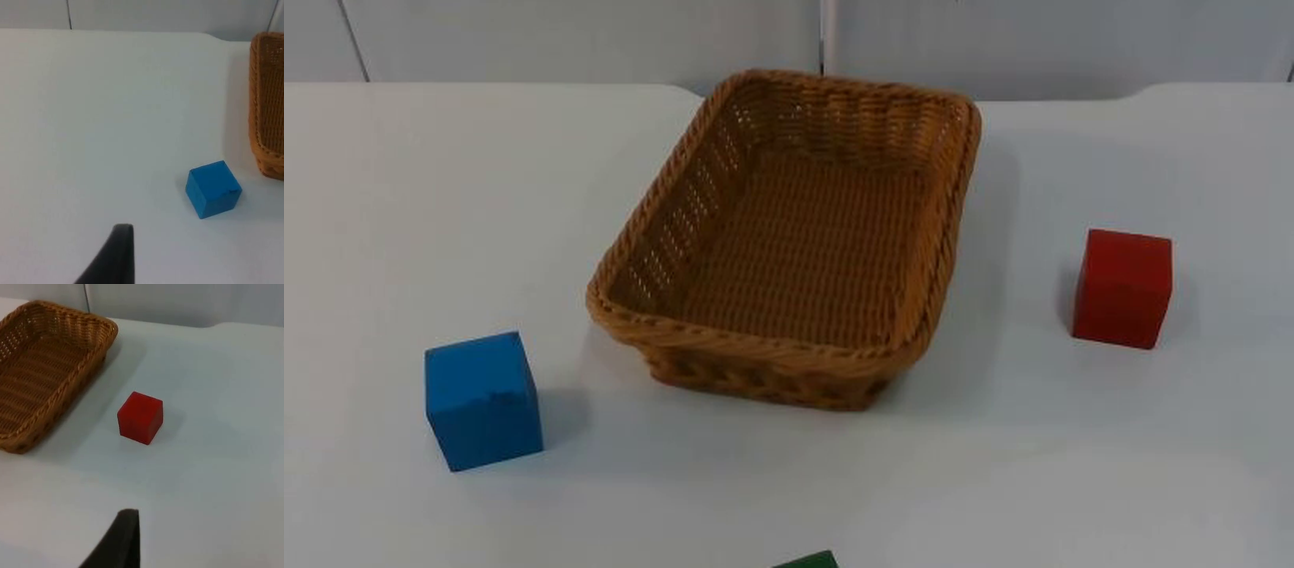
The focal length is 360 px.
Prompt: What's the depth of point 171,312 in this frame?
Response: Approximately 72.3 cm

Prompt: Does the red cube at 140,417 fall at a range of less than 100 cm from the camera?
Response: Yes

Prompt: depth of the basket at 2,439
Response: Approximately 46.2 cm

Prompt: Point 171,501 — depth?
Response: Approximately 46.5 cm

Prompt: How far off is point 102,500 from whoever took this picture?
Response: Approximately 47.2 cm

